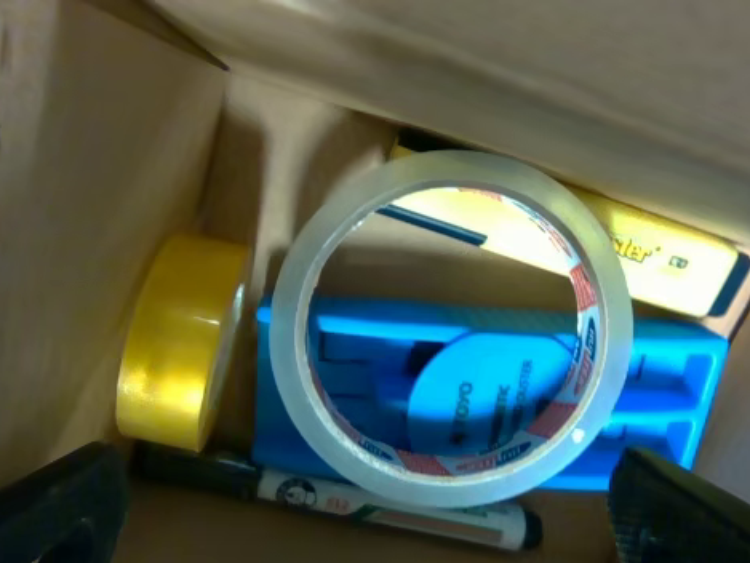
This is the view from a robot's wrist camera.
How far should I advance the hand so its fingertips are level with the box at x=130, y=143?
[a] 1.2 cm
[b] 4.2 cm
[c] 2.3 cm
c
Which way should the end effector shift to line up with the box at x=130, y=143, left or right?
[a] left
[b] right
a
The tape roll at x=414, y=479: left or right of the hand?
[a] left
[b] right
b
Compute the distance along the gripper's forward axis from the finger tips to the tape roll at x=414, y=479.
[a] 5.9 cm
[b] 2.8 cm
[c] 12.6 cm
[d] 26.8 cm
b
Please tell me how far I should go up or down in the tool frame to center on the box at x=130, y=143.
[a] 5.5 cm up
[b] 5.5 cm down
a
